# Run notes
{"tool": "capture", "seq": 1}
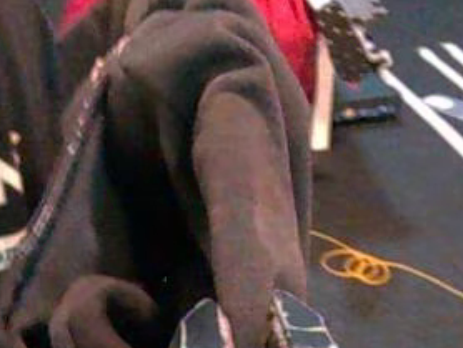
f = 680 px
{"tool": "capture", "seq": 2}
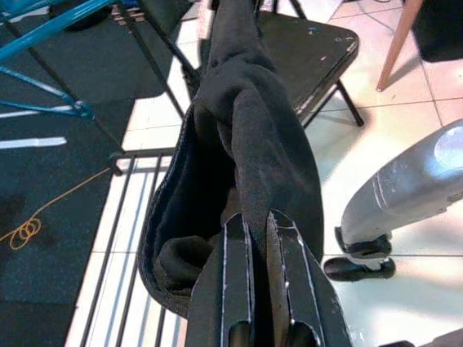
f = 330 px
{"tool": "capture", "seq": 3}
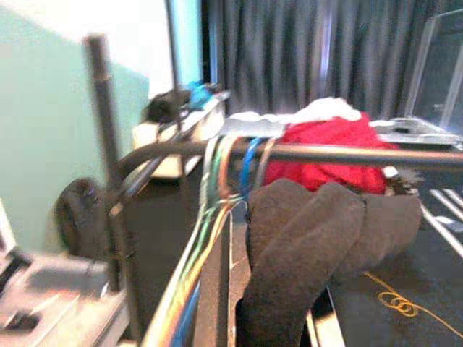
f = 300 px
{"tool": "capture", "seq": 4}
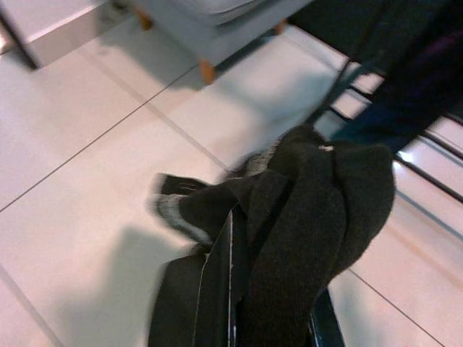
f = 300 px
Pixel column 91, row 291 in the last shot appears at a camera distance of 65.4cm.
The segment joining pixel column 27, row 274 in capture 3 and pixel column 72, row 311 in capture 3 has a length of 23.4cm.
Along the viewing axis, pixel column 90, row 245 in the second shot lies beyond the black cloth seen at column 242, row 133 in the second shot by 95.9cm.
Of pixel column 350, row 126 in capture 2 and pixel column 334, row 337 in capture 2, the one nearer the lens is pixel column 334, row 337 in capture 2.
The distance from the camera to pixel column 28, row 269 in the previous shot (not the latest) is 90.9cm.
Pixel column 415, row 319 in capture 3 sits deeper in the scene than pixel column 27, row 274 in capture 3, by 17.4cm.
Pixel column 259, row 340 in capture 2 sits 7.5cm from the camera.
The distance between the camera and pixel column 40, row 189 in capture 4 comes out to 74.6cm.
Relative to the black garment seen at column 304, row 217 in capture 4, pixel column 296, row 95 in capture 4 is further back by 86.2cm.
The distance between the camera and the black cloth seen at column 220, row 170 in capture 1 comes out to 11.9cm.
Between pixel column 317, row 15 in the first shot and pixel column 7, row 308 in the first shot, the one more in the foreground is pixel column 7, row 308 in the first shot.
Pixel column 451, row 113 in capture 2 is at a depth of 104.0cm.
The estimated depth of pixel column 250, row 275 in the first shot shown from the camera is 10.0cm.
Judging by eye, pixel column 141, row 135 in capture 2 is 132.1cm from the camera.
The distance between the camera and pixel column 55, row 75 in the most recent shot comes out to 90.7cm.
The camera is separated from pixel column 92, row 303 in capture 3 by 80.9cm.
